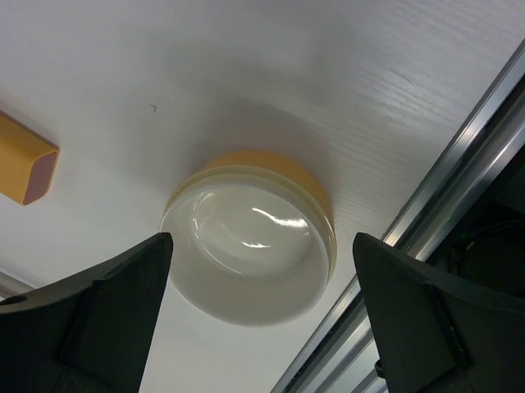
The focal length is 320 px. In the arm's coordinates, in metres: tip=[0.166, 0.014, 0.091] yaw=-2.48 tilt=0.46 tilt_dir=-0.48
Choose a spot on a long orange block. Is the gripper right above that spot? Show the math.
Long orange block: at (25, 168)
Going straight down, the gripper lands at: (288, 174)
Offset right in the picture ≈ -0.192 m
Offset up in the picture ≈ 0.005 m
Picture right, in the arm's axes = (cos(yaw), sin(yaw)) = (cos(-2.48), sin(-2.48)) = (-0.789, -0.614)
Picture up, in the arm's axes = (-sin(yaw), cos(yaw)) = (0.614, -0.789)
Move = offset right × picture right + offset up × picture up = -0.192 × (-0.789, -0.614) + 0.005 × (0.614, -0.789) = (0.155, 0.114) m
Goal = tip + move = (0.166, 0.014) + (0.155, 0.114) = (0.321, 0.128) m
Length of the move = √(0.155² + 0.114²) = 0.192 m
Lined up (within 0.02 m)? 0.192 ≥ 0.02, so no
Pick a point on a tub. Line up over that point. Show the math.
Tub: at (250, 250)
Going straight down, the gripper lands at: (288, 174)
Offset right in the picture ≈ -0.030 m
Offset up in the picture ≈ -0.068 m
Picture right, in the arm's axes = (cos(yaw), sin(yaw)) = (cos(-2.48), sin(-2.48)) = (-0.789, -0.614)
Picture up, in the arm's axes = (-sin(yaw), cos(yaw)) = (0.614, -0.789)
Move = offset right × picture right + offset up × picture up = -0.030 × (-0.789, -0.614) + (-0.068) × (0.614, -0.789) = (-0.018, 0.072) m
Goal = tip + move = (0.166, 0.014) + (-0.018, 0.072) = (0.148, 0.086) m
Length of the move = √((-0.018)² + 0.072²) = 0.074 m
Lined up before the move (within 0.02 m)? 0.074 ≥ 0.02, so no
